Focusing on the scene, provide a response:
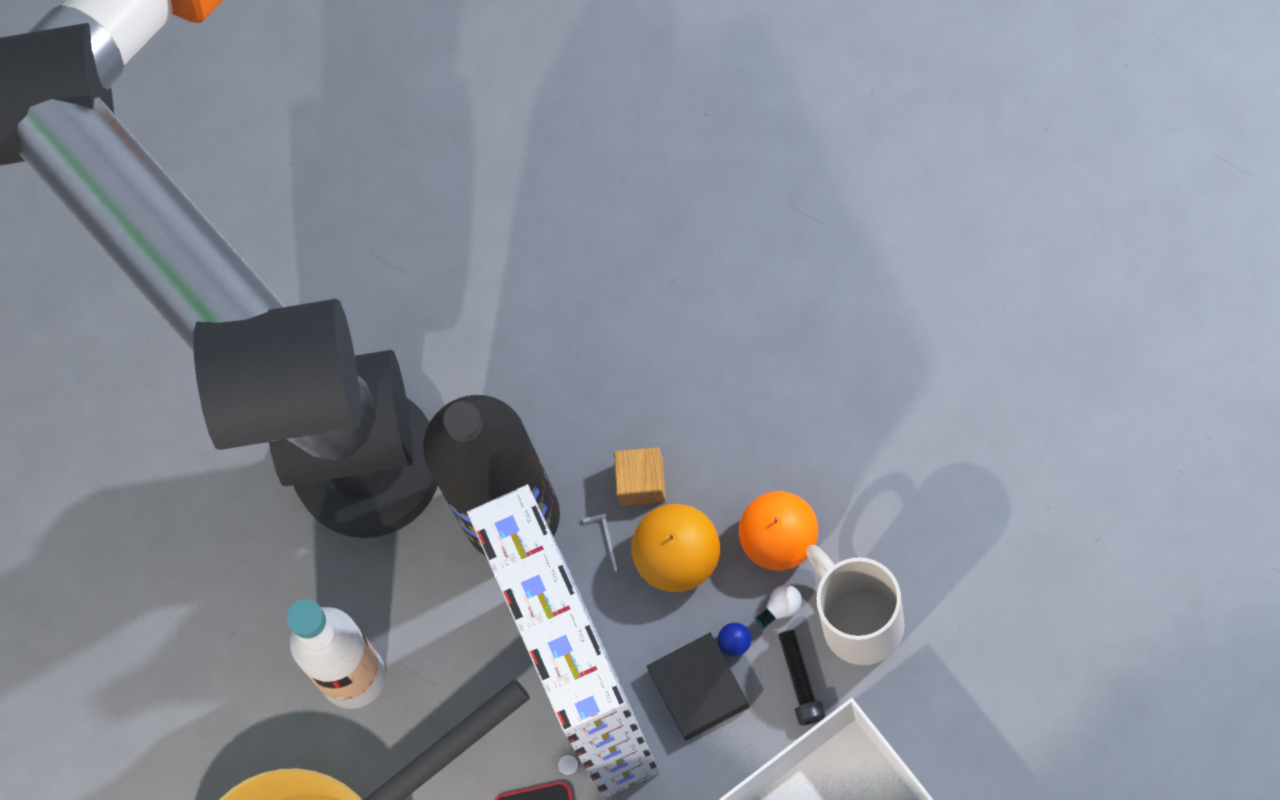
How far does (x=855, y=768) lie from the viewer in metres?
3.28

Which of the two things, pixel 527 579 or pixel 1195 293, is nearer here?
pixel 527 579

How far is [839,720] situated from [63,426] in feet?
2.52

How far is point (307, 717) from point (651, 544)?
348 millimetres

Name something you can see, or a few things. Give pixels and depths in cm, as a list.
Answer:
- coin (568, 765): 330.6 cm
- box (563, 641): 303.3 cm

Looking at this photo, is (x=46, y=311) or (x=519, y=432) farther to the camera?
(x=46, y=311)

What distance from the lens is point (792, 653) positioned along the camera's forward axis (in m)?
3.30

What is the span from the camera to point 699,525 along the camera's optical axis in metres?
3.29

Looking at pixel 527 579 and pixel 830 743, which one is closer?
pixel 527 579

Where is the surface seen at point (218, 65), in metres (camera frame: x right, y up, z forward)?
(-0.395, 0.314, 3.530)

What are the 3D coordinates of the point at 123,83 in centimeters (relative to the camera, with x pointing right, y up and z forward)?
(-48.5, 29.7, 353.4)

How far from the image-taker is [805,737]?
10.552 feet

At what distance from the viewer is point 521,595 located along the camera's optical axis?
9.997 ft

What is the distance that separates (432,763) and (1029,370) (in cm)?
64.4

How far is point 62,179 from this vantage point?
3.02 meters

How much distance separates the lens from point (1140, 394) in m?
3.35

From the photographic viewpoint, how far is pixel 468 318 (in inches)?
135.23

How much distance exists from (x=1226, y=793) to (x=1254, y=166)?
574mm
